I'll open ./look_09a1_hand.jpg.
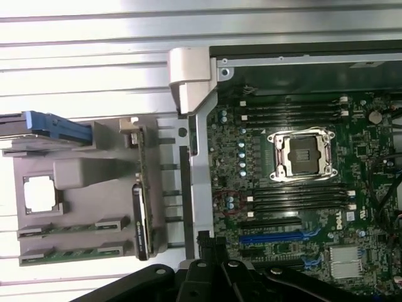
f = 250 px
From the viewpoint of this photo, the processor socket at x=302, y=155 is 362 millimetres away.
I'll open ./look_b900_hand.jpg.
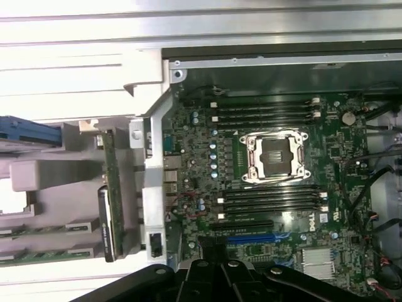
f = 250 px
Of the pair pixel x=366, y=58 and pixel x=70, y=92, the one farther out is pixel x=70, y=92.
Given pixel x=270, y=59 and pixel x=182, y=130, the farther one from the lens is pixel x=182, y=130.
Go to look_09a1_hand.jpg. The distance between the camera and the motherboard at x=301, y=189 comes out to 362 millimetres.
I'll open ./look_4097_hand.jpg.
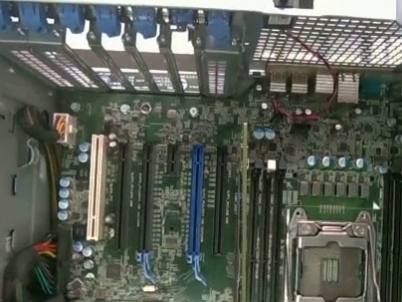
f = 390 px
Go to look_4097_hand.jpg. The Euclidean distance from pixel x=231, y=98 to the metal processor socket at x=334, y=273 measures 174 millimetres.
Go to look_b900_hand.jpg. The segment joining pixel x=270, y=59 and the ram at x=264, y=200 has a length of 211 millimetres.
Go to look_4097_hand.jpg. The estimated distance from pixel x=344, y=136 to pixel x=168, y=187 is 158 millimetres.
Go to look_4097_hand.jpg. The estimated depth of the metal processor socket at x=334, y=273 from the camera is 319 millimetres.
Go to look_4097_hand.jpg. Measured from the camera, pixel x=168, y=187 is 335 millimetres away.
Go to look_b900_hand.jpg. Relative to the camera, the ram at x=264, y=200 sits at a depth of 360 millimetres.
